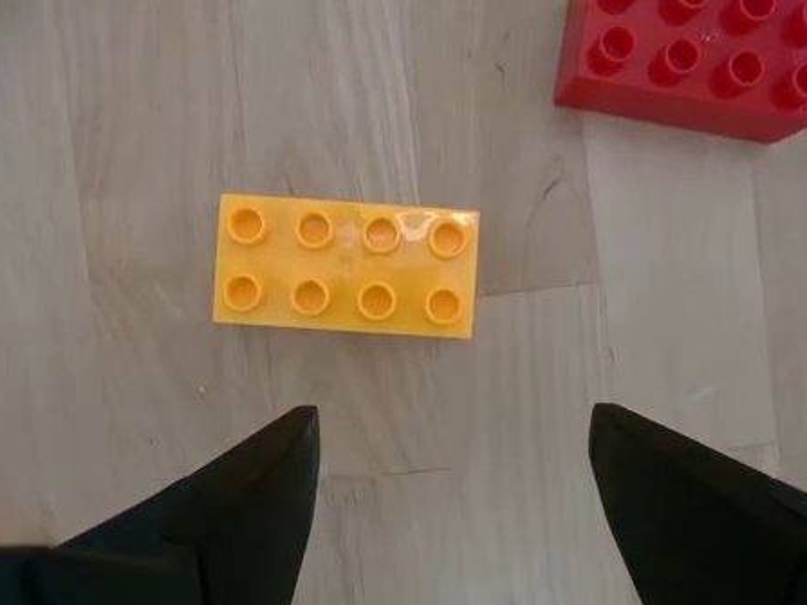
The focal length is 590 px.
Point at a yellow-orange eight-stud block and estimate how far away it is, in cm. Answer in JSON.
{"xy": [345, 268], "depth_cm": 13.9}
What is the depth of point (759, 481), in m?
0.07
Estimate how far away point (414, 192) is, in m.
0.16
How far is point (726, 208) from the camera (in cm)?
16.3
